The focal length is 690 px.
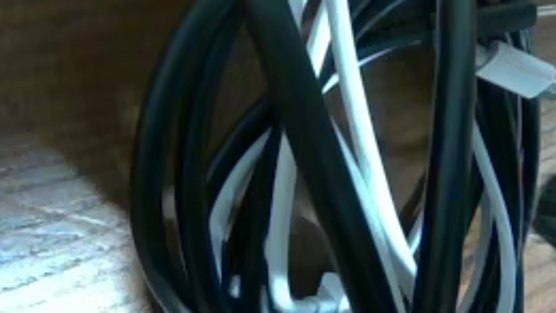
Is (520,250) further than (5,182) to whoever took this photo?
Yes

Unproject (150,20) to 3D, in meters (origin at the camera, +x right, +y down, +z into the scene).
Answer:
(-0.021, -0.023, 0.124)

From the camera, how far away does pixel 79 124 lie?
121 mm

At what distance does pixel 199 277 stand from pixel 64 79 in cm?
3.8

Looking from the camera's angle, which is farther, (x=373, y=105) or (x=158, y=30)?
(x=373, y=105)

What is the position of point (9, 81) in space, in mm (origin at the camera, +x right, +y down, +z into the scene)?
(-40, -11, 114)

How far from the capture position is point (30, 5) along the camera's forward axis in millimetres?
114

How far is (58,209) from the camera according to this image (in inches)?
4.81

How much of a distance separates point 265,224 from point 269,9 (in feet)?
0.148

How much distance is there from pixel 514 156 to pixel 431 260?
0.076 meters

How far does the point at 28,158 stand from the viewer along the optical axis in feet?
0.388

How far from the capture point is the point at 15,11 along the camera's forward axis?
0.113 m

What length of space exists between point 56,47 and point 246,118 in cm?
3.2

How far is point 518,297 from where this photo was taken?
166mm

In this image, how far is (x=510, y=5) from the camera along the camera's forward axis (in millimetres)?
142

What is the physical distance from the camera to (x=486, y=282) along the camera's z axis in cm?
15.7

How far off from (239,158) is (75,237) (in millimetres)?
30

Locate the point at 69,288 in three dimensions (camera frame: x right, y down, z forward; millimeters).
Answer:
(-34, 22, 126)

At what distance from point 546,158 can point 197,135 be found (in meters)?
0.115

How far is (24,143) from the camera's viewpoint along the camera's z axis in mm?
117
